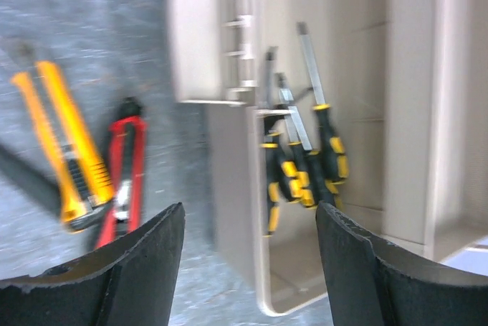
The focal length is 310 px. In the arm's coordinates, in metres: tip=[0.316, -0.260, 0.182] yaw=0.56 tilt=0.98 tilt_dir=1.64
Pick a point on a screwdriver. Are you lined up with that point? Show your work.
Screwdriver: at (333, 159)
Going straight down, the gripper lands at: (147, 184)
Offset right in the image: about 0.220 m
Offset up in the image: about 0.021 m
Image right, in the arm's axes = (cos(yaw), sin(yaw)) = (cos(0.56), sin(0.56)) = (0.847, 0.531)
Image up, in the arm's axes = (-sin(yaw), cos(yaw)) = (-0.531, 0.847)
Move = offset right * image right + offset up * image up = 0.220 * (0.847, 0.531) + 0.021 * (-0.531, 0.847) = (0.175, 0.135) m
New position = tip + move = (0.316, -0.260) + (0.175, 0.135) = (0.491, -0.125) m
Distance to move = sqrt(0.175^2 + 0.135^2) = 0.221 m
Lined up (within 0.02 m)? 0.221 >= 0.02, so no
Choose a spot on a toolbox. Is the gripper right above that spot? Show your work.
Toolbox: at (443, 213)
Going straight down, the gripper lands at: (147, 184)
Offset right in the image: about 0.302 m
Offset up in the image: about -0.041 m
Image right, in the arm's axes = (cos(yaw), sin(yaw)) = (cos(0.56), sin(0.56)) = (0.847, 0.531)
Image up, in the arm's axes = (-sin(yaw), cos(yaw)) = (-0.531, 0.847)
Move = offset right * image right + offset up * image up = 0.302 * (0.847, 0.531) + (-0.041) * (-0.531, 0.847) = (0.278, 0.126) m
New position = tip + move = (0.316, -0.260) + (0.278, 0.126) = (0.594, -0.134) m
Distance to move = sqrt(0.278^2 + 0.126^2) = 0.305 m
Lined up (within 0.02 m)? 0.305 >= 0.02, so no
